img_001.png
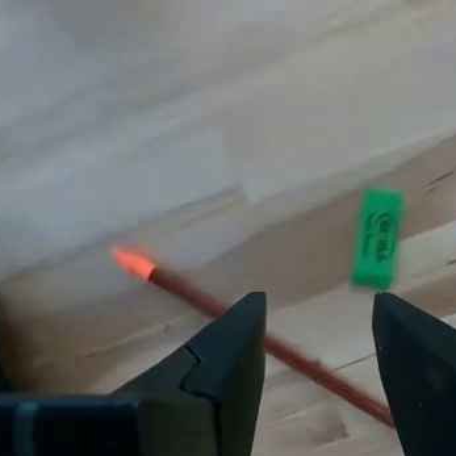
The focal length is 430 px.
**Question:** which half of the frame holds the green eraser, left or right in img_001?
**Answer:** Right

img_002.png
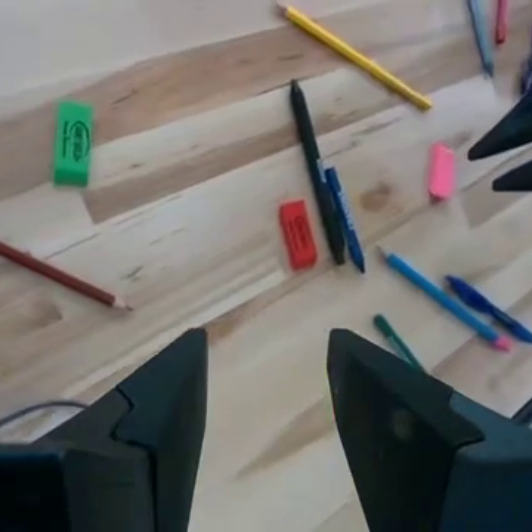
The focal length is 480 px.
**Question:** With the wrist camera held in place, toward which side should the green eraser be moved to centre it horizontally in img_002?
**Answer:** Right

